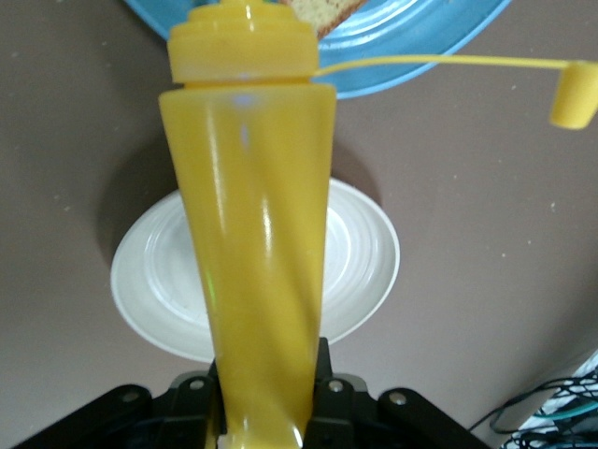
The spot at (394, 125) has a depth from the camera of 8.9 in.
The picture puts the spot at (571, 65) at a depth of 8.6 in.
Along the camera's viewing axis, the spot at (444, 123) is 9.1 in out.
As far as I can tell, the spot at (394, 14) is 6.8 in from the camera.
The camera is separated from the spot at (497, 48) by 8.1 in.
A straight line from the spot at (571, 65) to the spot at (515, 74) would be 1.4 in long.
